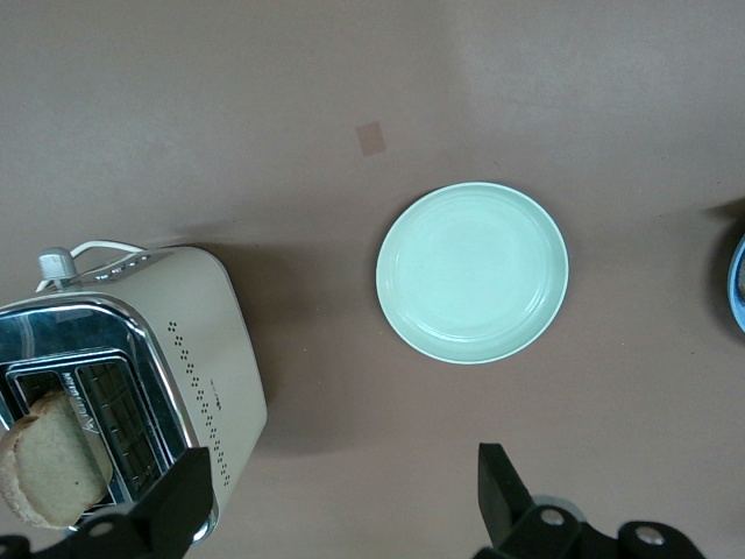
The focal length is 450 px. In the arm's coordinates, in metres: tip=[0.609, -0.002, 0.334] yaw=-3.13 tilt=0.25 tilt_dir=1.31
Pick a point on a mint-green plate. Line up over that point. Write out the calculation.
Mint-green plate: at (472, 280)
Going straight down, the gripper lands at: (386, 244)
Gap right in the image ≈ 0.091 m
Gap up in the image ≈ -0.044 m
Image right, in the arm's axes = (cos(yaw), sin(yaw)) = (cos(-3.13), sin(-3.13)) = (-1.000, -0.012)
Image up, in the arm's axes = (-sin(yaw), cos(yaw)) = (0.012, -1.000)
Move = gap right × image right + gap up × image up = 0.091 × (-1.000, -0.012) + (-0.044) × (0.012, -1.000) = (-0.092, 0.043) m
Target = tip + move = (0.609, -0.002) + (-0.092, 0.043) = (0.517, 0.041) m
Length of the move = √((-0.092)² + 0.043²) = 0.102 m
Already lined up (within 0.02 m)? 0.102 ≥ 0.02, so no
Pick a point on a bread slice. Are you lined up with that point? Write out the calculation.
Bread slice: at (52, 478)
Going straight down, the gripper lands at: (386, 244)
Gap right in the image ≈ -0.259 m
Gap up in the image ≈ -0.142 m
Image right, in the arm's axes = (cos(yaw), sin(yaw)) = (cos(-3.13), sin(-3.13)) = (-1.000, -0.012)
Image up, in the arm's axes = (-sin(yaw), cos(yaw)) = (0.012, -1.000)
Move = gap right × image right + gap up × image up = -0.259 × (-1.000, -0.012) + (-0.142) × (0.012, -1.000) = (0.257, 0.145) m
Target = tip + move = (0.609, -0.002) + (0.257, 0.145) = (0.866, 0.143) m
Length of the move = √(0.257² + 0.145²) = 0.295 m
Lined up (within 0.02 m)? 0.295 ≥ 0.02, so no
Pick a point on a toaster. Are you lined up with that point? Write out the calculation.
Toaster: at (141, 334)
Going straight down, the gripper lands at: (386, 244)
Gap right in the image ≈ -0.178 m
Gap up in the image ≈ -0.029 m
Image right, in the arm's axes = (cos(yaw), sin(yaw)) = (cos(-3.13), sin(-3.13)) = (-1.000, -0.012)
Image up, in the arm's axes = (-sin(yaw), cos(yaw)) = (0.012, -1.000)
Move = gap right × image right + gap up × image up = -0.178 × (-1.000, -0.012) + (-0.029) × (0.012, -1.000) = (0.178, 0.031) m
Target = tip + move = (0.609, -0.002) + (0.178, 0.031) = (0.787, 0.029) m
Length of the move = √(0.178² + 0.031²) = 0.181 m
Lined up (within 0.02 m)? 0.181 ≥ 0.02, so no
